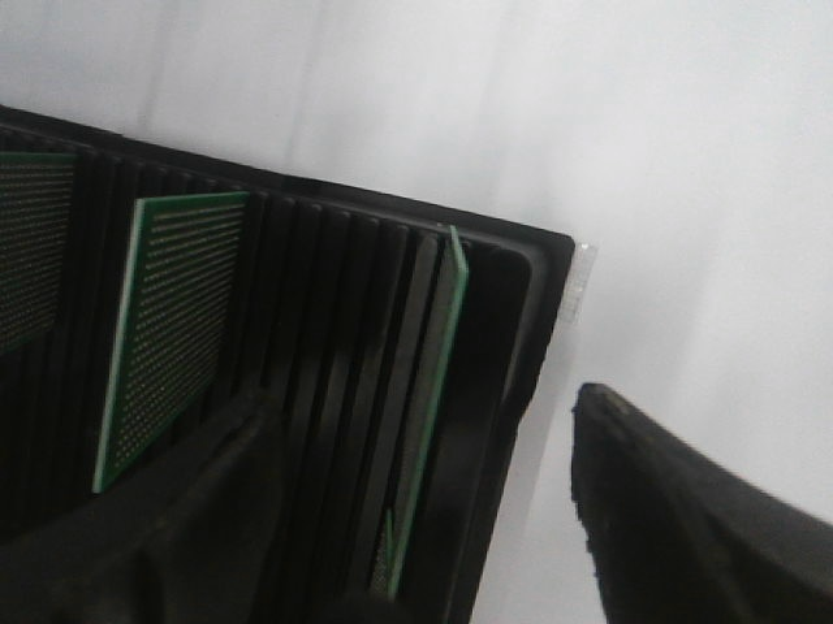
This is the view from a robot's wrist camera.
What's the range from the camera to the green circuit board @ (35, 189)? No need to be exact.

~19 cm

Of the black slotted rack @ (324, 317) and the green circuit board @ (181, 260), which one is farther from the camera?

the black slotted rack

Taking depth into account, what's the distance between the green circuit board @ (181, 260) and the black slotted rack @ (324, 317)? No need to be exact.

~5 cm

